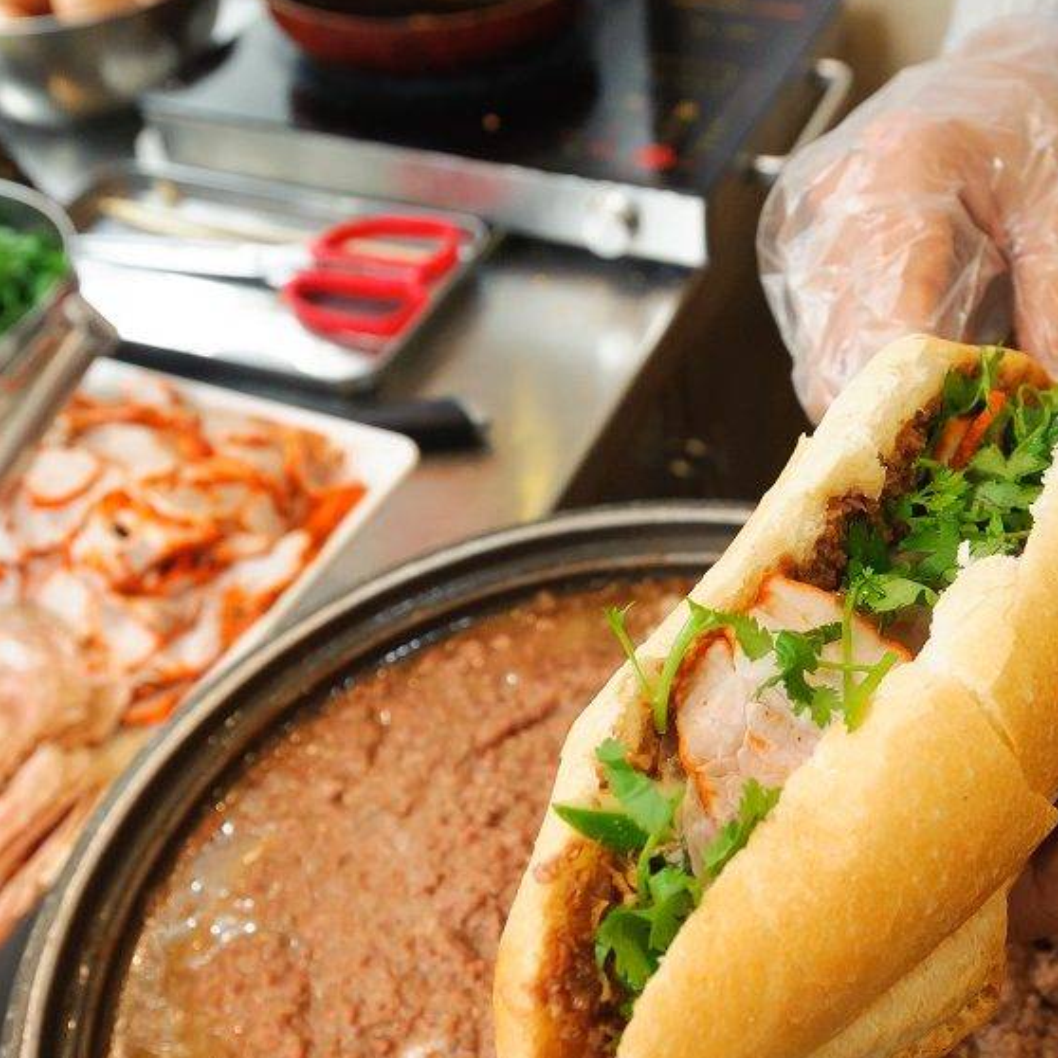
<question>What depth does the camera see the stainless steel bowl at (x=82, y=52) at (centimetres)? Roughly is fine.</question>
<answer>approximately 105 cm</answer>
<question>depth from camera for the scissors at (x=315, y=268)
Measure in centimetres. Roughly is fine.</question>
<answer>approximately 96 cm</answer>
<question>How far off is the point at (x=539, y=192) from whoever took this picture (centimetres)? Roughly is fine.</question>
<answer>approximately 98 cm</answer>
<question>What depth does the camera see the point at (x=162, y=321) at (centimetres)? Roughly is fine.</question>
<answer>approximately 96 cm</answer>
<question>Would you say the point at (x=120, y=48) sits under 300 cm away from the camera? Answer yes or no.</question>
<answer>yes</answer>
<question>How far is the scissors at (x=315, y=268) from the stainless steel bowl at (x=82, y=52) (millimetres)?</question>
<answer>approximately 215 mm</answer>
